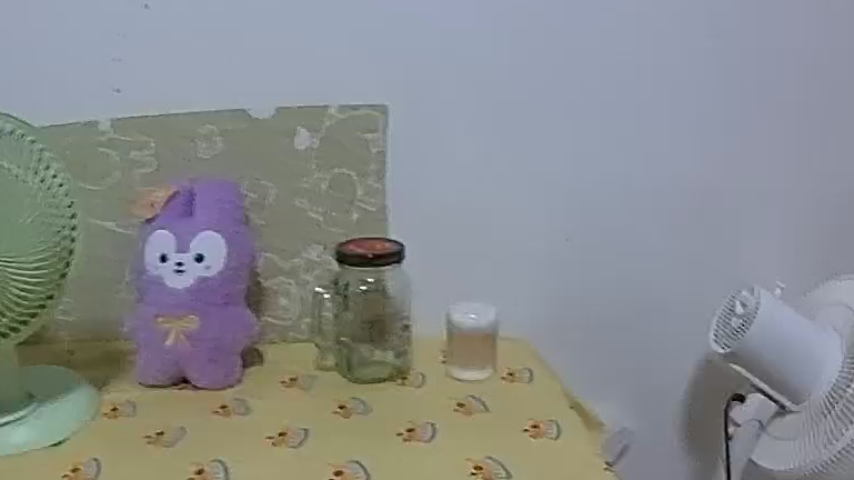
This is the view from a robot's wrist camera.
Would rotating the camera to the right push the purple plush toy further from the centre of view?
Yes.
Want the purple plush toy closer to the image centre? Push it from which side, right or left?
Left.
